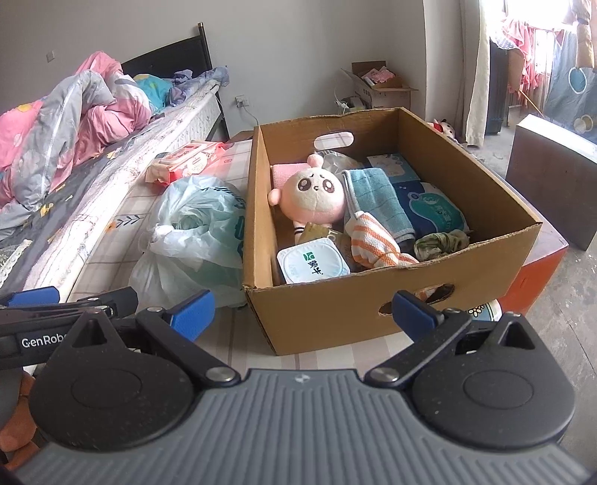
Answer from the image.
Relative to the camera, the plastic bag at (194, 239) sits at a depth of 0.28 m.
Out of the orange striped cloth at (377, 239) and the cardboard box at (336, 317), the one further from the camera is the orange striped cloth.
Looking through the camera, the spot at pixel (497, 197) is about 0.27 m away.
The distance between the camera and the teal towel at (377, 198) comes out to 0.37 m.
The photo places the green rag at (440, 241) at a depth of 0.29 m.
The spot at pixel (360, 332) has a depth from the camera of 0.26 m.
The distance from the camera to the spot at pixel (440, 344) is 0.06 m.
Of the pink plush toy at (313, 196) and the white tub at (313, 263), the one in front from the camera's view is the white tub.
